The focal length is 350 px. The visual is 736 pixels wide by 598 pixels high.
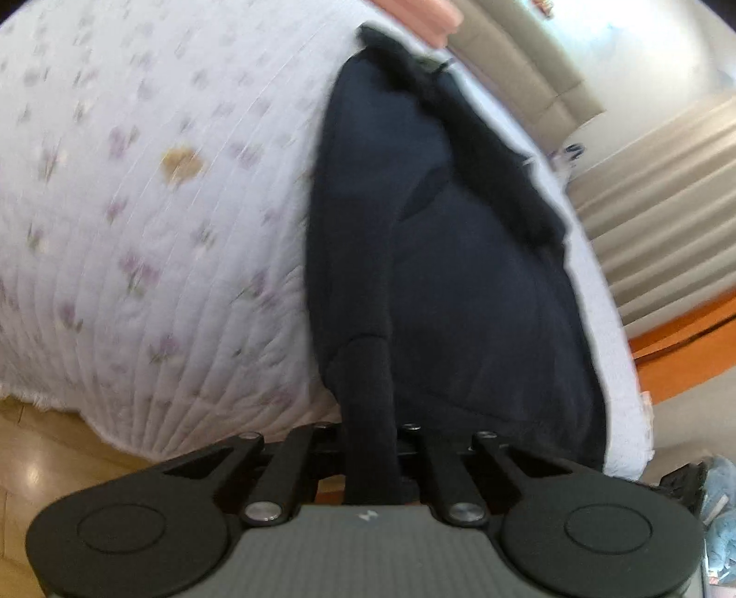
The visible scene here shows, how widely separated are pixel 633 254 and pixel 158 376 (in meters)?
2.28

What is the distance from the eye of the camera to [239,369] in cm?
14.6

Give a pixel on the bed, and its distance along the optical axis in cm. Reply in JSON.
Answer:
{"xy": [134, 206], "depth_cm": 12.0}

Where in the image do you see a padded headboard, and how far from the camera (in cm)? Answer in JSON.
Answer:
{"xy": [529, 75], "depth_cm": 154.5}

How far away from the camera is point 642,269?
155.5cm

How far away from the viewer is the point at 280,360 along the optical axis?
0.507 ft

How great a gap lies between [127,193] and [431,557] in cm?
16.2

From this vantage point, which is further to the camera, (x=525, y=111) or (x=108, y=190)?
(x=525, y=111)

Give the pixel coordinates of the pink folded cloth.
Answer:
[427,11]

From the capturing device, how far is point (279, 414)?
0.16 m

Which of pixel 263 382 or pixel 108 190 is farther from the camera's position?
pixel 263 382

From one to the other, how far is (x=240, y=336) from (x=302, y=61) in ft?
0.83

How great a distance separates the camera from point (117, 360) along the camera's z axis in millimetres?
123

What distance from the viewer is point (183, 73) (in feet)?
0.51

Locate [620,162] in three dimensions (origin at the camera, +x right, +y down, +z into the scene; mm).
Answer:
(1827, -1044, 1898)

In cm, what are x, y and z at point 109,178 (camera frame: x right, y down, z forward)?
(-11.0, -5.4, 11.2)

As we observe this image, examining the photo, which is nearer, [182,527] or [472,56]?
[182,527]

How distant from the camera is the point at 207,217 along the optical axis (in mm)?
142

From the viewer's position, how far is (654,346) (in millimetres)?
1322

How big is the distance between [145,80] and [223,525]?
0.21 m
